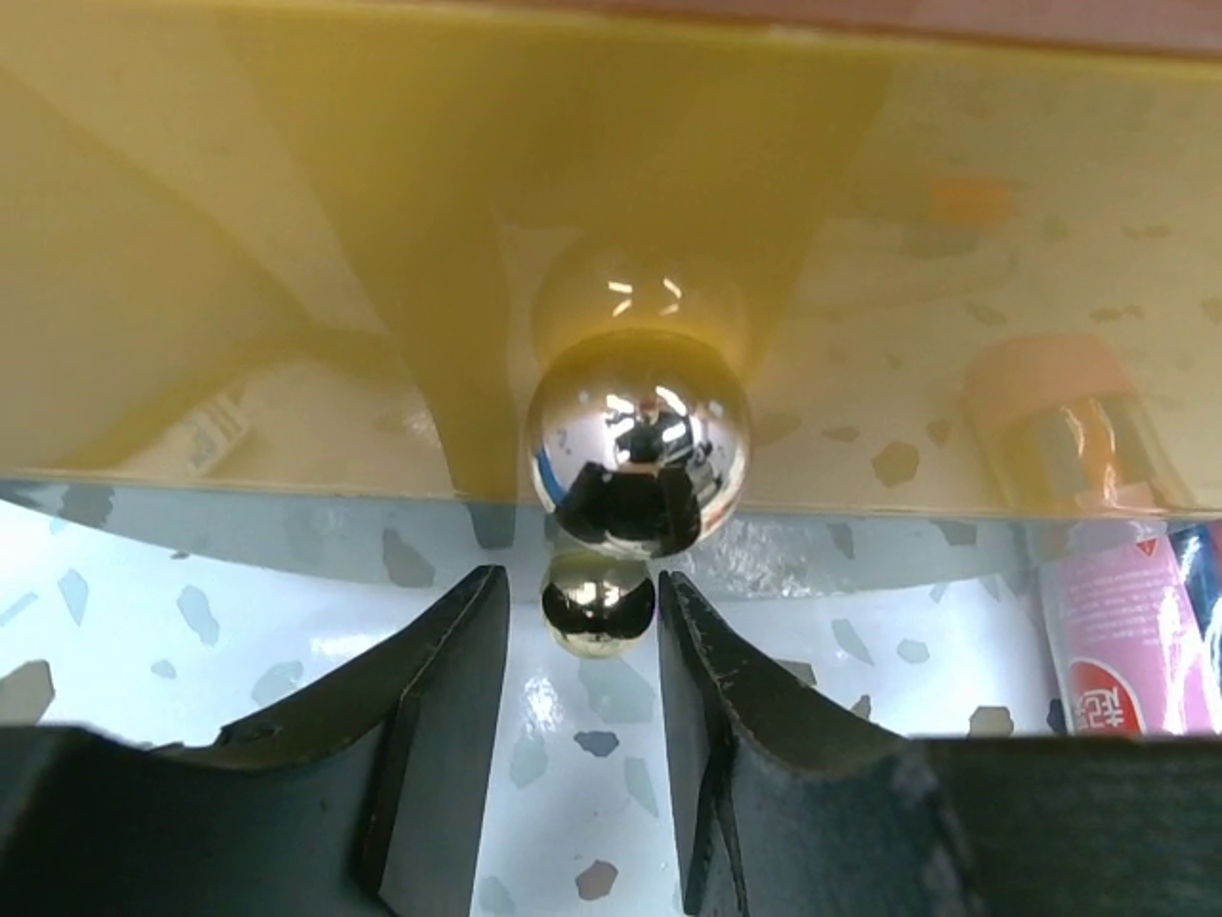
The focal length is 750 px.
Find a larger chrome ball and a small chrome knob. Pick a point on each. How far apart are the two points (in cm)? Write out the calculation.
Larger chrome ball: pixel (638, 438), depth ≈ 7.0 cm
Small chrome knob: pixel (600, 597), depth ≈ 14.4 cm
Gap across the image ≈ 2.9 cm
Depth gap = 14.4 − 7.0 = 7.4 cm
Distance = √(gap across the image² + depth gap²) = √(2.9² + 7.4²) = 7.9 cm
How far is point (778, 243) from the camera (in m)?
0.065
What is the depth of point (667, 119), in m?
0.054
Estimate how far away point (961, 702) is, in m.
0.203
